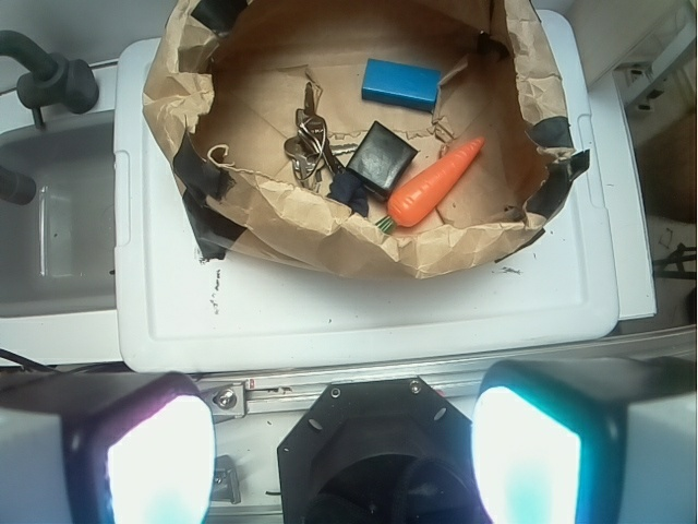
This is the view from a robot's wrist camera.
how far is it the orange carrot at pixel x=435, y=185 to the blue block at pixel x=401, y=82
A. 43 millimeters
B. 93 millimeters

B.

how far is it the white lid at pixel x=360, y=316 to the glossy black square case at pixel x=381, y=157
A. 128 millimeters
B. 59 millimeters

A.

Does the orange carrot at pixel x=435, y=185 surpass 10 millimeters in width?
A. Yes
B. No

A.

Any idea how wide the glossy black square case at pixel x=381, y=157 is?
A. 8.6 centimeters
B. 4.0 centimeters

B.

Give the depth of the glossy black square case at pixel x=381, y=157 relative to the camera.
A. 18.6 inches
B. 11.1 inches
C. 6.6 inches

B.

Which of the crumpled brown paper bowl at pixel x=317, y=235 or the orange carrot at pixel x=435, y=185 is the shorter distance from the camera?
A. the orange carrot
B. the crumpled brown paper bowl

B.

